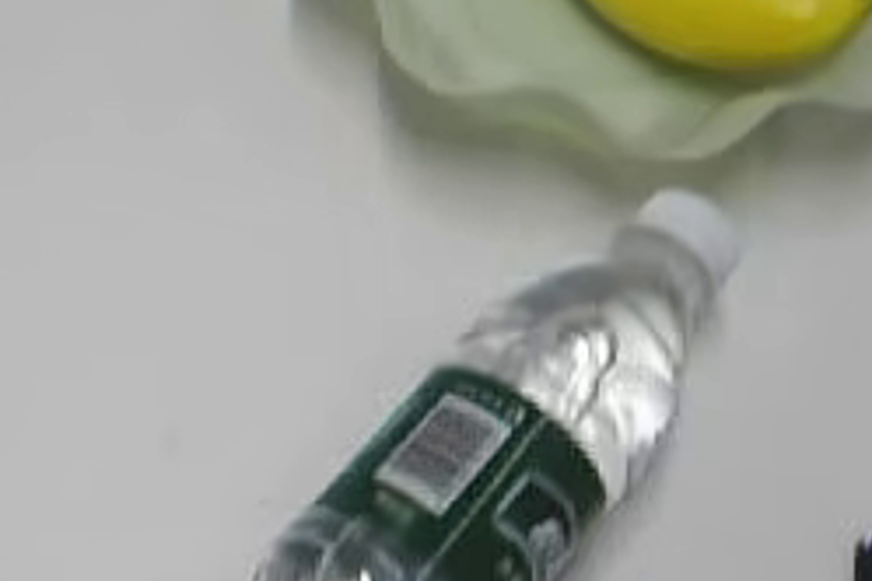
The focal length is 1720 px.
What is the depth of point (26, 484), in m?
0.47
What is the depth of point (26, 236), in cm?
52.0
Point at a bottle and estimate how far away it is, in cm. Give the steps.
Pixel: (404, 579)
Opposite edges: (423, 382), (598, 517)
Size in pixels = √((598 - 423)² + (517 - 382)²) = 221 px
True size ≈ 5.6 cm
Depth = focal length · true size / size in pixels = 1720 · 5.6 / 221 = 43.6 cm
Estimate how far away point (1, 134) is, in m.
0.54
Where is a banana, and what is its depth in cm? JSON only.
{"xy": [702, 8], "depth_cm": 53.7}
